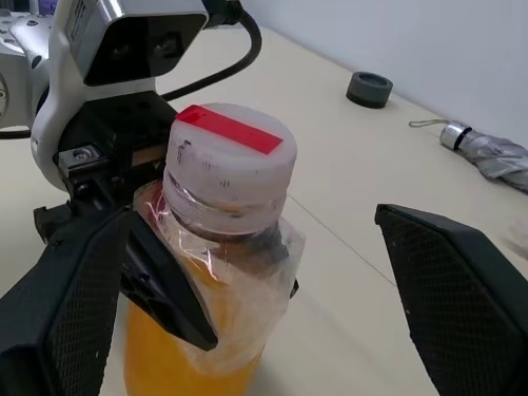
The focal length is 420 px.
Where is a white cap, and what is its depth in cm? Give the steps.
Position in the image: (226, 186)
Edge pixels: (168, 154), (287, 184)
Apparent size = sqrt((287 - 168)^2 + (184 - 154)^2) = 123 px
Physical size: about 3.9 cm
Distance from the camera = focal length * physical size / apparent size = 420 * 3.9 / 123 = 13.3 cm
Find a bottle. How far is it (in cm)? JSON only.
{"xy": [214, 209], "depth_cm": 12.7}
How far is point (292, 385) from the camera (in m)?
0.251
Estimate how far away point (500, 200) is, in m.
0.484
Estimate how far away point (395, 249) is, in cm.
9.6
